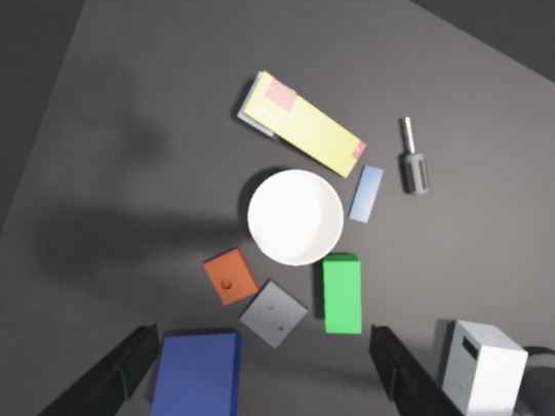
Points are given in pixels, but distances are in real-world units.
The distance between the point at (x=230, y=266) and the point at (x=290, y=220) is 10.5 cm.
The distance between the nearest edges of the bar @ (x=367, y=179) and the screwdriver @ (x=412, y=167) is 2.3 cm.
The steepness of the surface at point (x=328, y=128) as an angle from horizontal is 24°.
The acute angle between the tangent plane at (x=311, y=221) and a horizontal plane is 0°.
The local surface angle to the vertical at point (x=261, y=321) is 90°.
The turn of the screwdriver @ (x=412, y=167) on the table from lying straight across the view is 77°.
